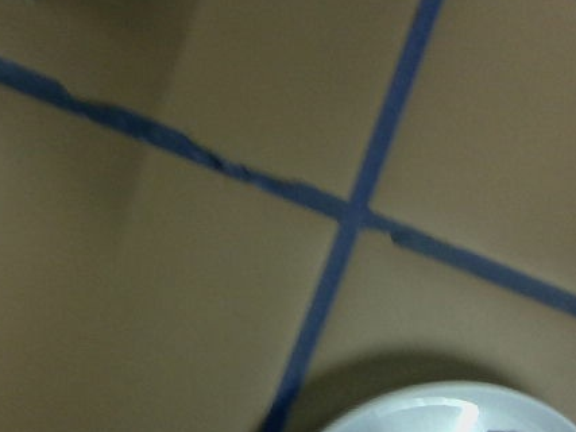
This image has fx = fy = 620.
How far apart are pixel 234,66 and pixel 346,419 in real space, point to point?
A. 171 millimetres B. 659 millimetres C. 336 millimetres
A. 171 millimetres
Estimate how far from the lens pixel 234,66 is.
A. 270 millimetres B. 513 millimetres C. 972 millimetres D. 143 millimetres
A. 270 millimetres
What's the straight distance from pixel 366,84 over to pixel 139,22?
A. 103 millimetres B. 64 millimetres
A. 103 millimetres
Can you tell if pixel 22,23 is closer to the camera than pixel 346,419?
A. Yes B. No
A. Yes
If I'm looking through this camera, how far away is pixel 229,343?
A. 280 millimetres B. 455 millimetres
A. 280 millimetres
